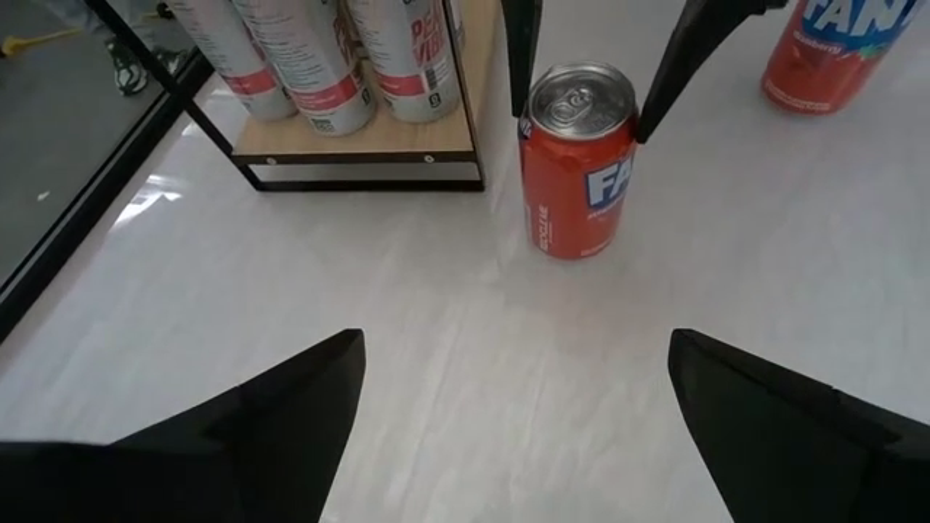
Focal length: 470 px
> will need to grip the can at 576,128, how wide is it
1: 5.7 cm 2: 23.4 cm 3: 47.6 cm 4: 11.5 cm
1: 5.7 cm
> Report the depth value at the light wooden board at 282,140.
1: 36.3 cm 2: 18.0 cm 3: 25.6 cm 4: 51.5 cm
1: 36.3 cm
